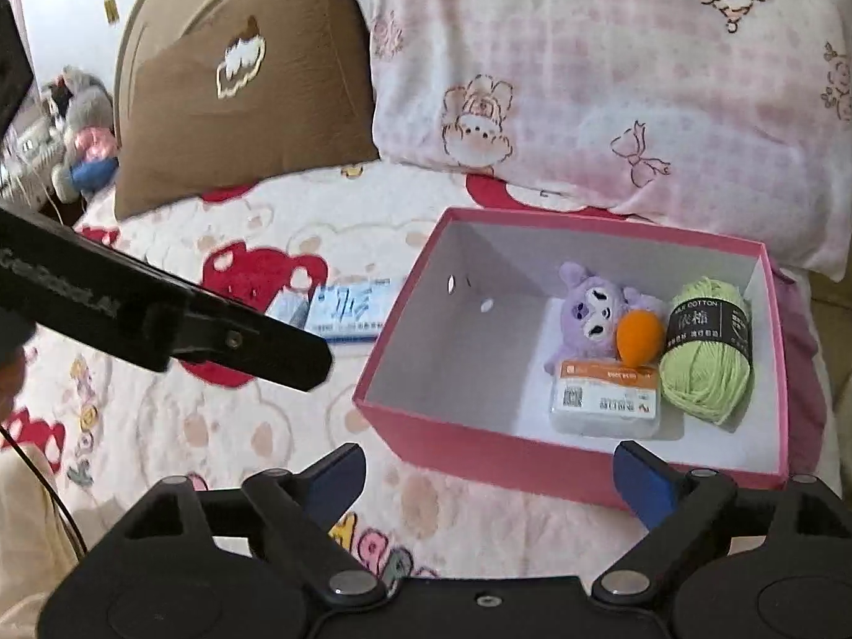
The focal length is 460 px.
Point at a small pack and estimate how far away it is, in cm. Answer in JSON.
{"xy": [606, 406], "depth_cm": 34.9}
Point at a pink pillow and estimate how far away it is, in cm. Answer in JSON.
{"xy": [615, 71], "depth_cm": 42.5}
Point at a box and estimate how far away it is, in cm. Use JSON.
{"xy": [491, 443], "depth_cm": 28.4}
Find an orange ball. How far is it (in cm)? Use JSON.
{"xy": [640, 338], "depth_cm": 35.8}
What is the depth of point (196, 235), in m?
0.637
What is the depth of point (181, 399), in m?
0.446
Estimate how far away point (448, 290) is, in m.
0.429
